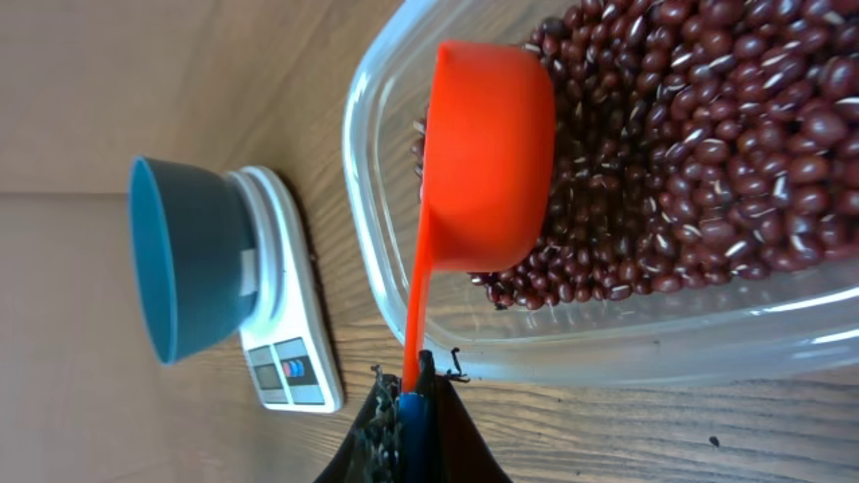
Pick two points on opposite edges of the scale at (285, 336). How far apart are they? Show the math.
Physical span ≈ 21.1 cm
Edge pixels: (243, 167), (302, 411)
Span in the image = √((302 - 243)² + (411 - 167)²) = 251 px
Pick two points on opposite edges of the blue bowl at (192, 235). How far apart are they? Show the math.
Physical span ≈ 13.6 cm
Edge pixels: (185, 166), (204, 347)
Span in the image = √((204 - 185)² + (347 - 166)²) = 182 px
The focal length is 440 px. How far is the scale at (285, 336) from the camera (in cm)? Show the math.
Distance from the camera = focal length × physical span / span in the image = 440 × 21.1 / 251 = 37.0 cm
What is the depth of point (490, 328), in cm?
21.9
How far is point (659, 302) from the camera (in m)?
0.150
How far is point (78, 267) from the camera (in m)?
0.937
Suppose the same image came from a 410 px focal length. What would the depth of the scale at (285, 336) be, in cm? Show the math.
Distance from the camera = focal length × physical span / span in the image = 410 × 21.1 / 251 = 34.5 cm
